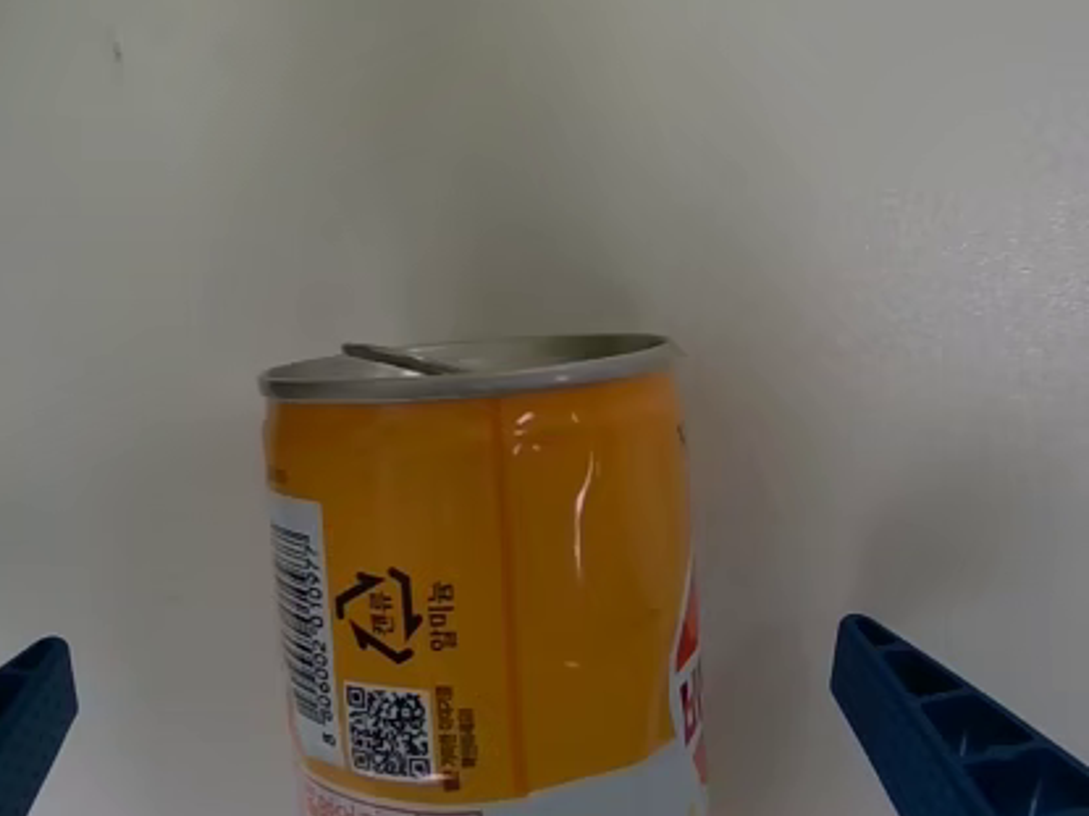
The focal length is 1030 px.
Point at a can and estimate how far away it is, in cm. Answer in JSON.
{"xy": [497, 699], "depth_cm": 10.7}
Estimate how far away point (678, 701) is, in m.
0.119
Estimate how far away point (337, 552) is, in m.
0.110
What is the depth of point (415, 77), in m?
0.157
